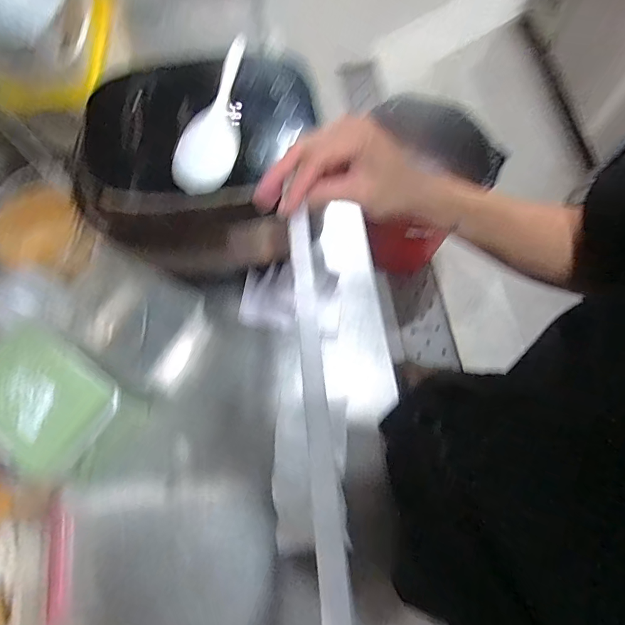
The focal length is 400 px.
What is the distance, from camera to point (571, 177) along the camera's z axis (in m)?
1.624

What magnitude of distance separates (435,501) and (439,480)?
29 mm

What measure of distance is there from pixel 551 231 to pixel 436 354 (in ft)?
3.799

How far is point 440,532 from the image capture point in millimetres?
547

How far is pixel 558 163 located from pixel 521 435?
146.2 cm

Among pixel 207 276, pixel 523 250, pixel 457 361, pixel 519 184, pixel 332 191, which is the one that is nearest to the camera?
pixel 332 191

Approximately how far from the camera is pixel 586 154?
1580mm

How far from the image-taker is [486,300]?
1509mm

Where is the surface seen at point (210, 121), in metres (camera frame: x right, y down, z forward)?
(-0.133, -0.249, 0.523)

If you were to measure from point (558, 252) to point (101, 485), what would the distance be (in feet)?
2.198

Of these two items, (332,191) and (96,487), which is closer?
(332,191)

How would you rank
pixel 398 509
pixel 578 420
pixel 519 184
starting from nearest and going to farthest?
1. pixel 578 420
2. pixel 398 509
3. pixel 519 184

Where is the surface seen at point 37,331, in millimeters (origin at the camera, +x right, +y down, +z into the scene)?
(-385, 26, 564)

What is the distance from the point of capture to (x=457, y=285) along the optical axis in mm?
1537

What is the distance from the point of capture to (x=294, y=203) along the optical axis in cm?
32.8

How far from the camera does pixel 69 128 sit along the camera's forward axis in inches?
30.04

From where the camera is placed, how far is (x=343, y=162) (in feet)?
1.064

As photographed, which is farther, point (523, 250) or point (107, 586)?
point (107, 586)

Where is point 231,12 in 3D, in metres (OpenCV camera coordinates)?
(-0.336, -1.243, 1.664)

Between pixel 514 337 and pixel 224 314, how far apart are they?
4.000 ft

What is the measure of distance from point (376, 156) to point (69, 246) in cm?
59.2

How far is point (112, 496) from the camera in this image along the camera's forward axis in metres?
0.594

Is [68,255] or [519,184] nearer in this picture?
[68,255]
